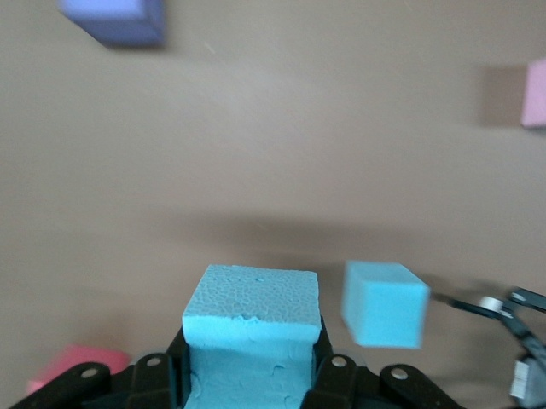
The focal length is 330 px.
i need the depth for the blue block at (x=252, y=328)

12.4 cm from the camera.

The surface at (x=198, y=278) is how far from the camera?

Maybe 34.6 cm.

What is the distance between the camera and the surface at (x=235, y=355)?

Estimated at 12.7 cm.

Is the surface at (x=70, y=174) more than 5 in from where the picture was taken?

yes

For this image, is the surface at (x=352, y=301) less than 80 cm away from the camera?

yes

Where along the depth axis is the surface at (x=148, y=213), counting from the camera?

Estimated at 33.2 cm.

